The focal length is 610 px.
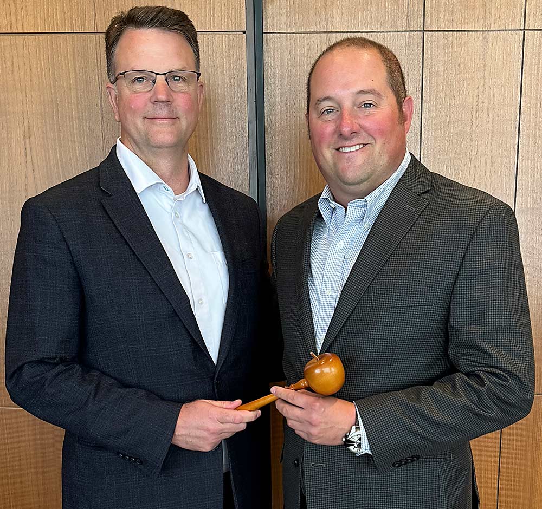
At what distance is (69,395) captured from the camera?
139 centimetres

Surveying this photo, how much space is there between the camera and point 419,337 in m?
1.36

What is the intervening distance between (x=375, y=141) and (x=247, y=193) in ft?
2.40

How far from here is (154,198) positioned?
160 cm

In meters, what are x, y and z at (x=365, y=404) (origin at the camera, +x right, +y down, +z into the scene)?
(0.20, 0.32, 1.32)

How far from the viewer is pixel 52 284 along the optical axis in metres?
1.41

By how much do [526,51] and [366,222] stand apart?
3.18ft

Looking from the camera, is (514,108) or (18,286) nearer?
(18,286)

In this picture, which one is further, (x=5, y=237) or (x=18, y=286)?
(x=5, y=237)

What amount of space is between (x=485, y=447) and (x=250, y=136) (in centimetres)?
137

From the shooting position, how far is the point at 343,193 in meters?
1.51

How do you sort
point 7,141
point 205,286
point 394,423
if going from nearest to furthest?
point 394,423 < point 205,286 < point 7,141

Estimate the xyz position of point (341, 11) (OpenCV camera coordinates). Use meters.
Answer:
(0.23, -0.79, 1.99)

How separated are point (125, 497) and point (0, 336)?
0.95m

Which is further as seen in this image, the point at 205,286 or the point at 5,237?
the point at 5,237

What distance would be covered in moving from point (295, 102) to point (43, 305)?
1086 mm

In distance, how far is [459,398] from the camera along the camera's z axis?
1281mm

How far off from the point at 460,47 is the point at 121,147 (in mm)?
1147

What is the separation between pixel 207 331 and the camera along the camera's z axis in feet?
5.15

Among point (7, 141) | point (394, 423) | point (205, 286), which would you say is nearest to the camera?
point (394, 423)

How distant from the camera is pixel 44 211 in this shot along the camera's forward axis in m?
1.43

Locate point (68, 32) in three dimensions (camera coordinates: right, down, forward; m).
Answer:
(-0.65, -0.72, 1.98)

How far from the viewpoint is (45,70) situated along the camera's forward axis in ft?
6.52
